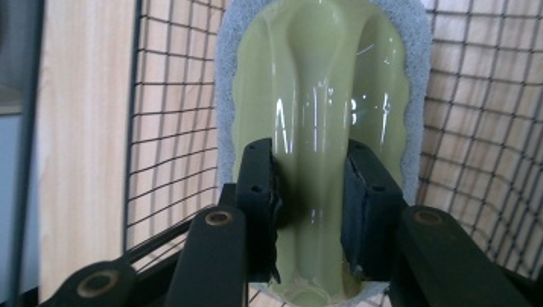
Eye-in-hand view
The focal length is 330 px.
Q: What distance separates the scrubber located at [324, 117] from the camera? (in inches) Digits only.
A: 3.5
Q: Please determine how far apart the spot at [332, 204] and the scrubber located at [324, 117] are. (in inches) Digits only.
A: 1.0
Q: What's the camera depth reading for the spot at [332, 204]? (in inches) Digits only.
A: 3.7
